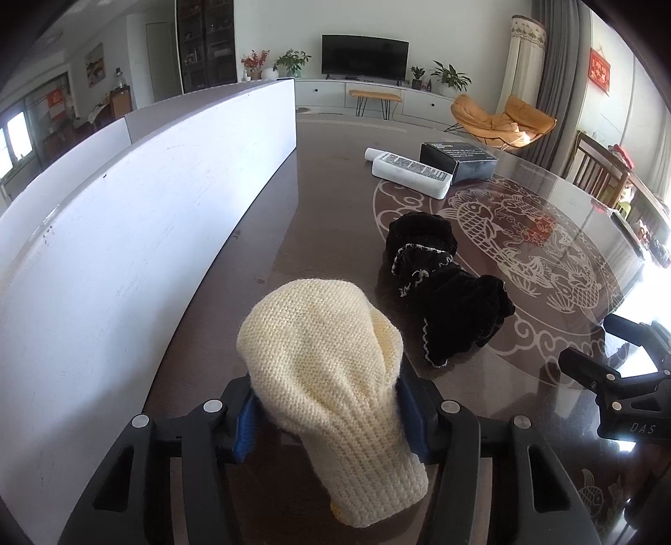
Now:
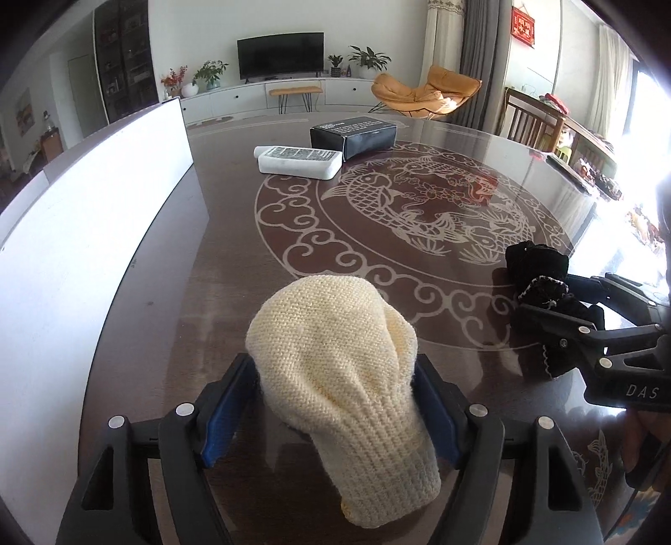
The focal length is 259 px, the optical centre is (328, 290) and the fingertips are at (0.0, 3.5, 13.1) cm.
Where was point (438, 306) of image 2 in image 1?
[531, 342]
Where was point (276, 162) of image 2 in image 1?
[392, 169]
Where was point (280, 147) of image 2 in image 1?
[393, 154]
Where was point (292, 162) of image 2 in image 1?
[407, 173]
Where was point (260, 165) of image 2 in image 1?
[373, 168]
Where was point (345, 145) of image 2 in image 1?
[456, 170]
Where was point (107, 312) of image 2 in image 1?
[201, 282]
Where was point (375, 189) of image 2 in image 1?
[481, 219]
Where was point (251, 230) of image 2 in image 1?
[370, 231]
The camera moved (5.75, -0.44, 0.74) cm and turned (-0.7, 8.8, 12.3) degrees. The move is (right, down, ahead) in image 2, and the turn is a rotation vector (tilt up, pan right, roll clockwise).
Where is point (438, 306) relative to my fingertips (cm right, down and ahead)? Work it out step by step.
Match in image 1: (531, 342)
Lens distortion: too large to triangulate
Depth ≈ 16.0 cm
Right of the camera ≈ 7.3 cm
Down from the camera ≈ 1.0 cm
Offset = (right, down, depth) - fingertips = (7.3, 1.0, 16.0) - (0.0, 3.5, 13.1) = (7.3, -2.5, 2.9) cm
Would closing now pinch that exact spot? no
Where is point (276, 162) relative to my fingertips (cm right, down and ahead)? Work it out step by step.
Match in image 1: (392, 169)
Lens distortion: too large to triangulate
Depth ≈ 25.5 cm
Right of the camera ≈ -5.7 cm
Down from the camera ≈ -14.2 cm
Offset = (right, down, depth) - fingertips = (-5.7, -14.2, 25.5) - (0.0, 3.5, 13.1) = (-5.7, -17.7, 12.4) cm
Would closing now pinch that exact spot? no
